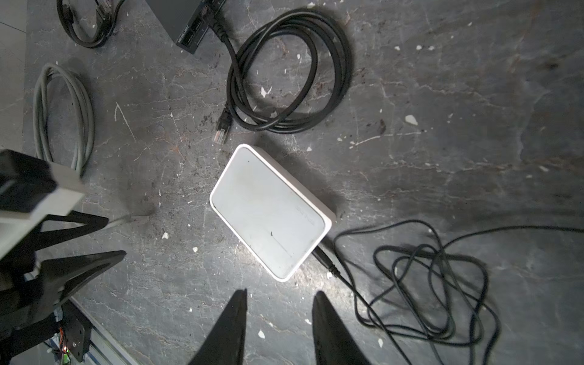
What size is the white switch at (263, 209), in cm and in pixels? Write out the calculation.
Real size: about 10.3 cm
Opposite edges: (222, 172), (311, 252)
Apparent size = sqrt((311 - 222)^2 + (252 - 172)^2) = 120 px
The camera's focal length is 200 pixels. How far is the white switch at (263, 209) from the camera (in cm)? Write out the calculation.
Depth = focal length * real size / apparent size = 200 * 10.3 / 120 = 17.2 cm
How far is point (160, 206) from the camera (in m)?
0.26
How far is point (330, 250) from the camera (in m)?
0.17
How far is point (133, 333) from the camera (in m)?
0.30
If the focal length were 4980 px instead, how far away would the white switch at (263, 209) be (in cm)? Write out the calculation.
Depth = focal length * real size / apparent size = 4980 * 10.3 / 120 = 427.4 cm
